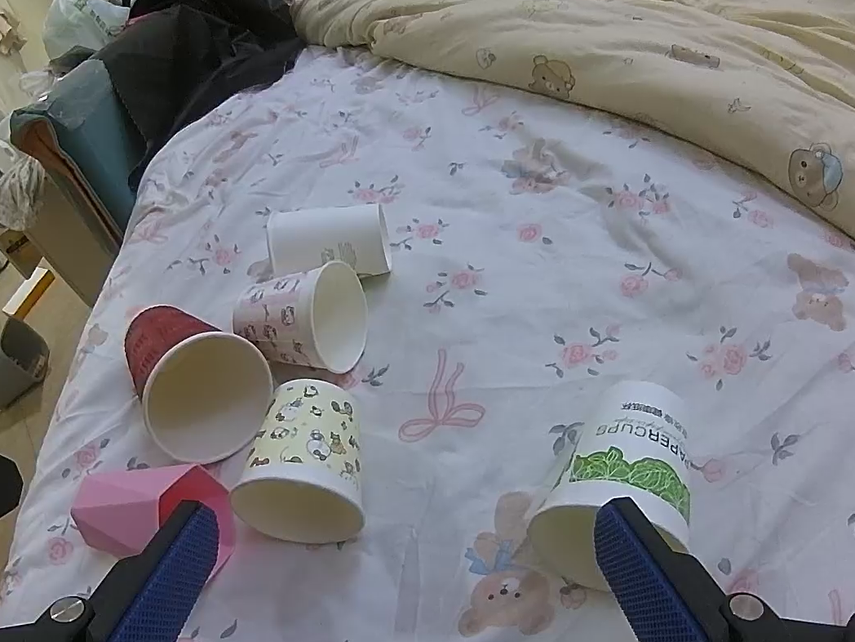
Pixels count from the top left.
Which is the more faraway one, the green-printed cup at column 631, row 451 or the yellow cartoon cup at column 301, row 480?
yellow cartoon cup
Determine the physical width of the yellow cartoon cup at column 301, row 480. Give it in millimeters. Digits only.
57
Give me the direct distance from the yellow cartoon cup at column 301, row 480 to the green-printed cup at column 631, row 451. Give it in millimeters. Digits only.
143
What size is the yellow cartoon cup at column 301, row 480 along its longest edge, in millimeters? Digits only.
88
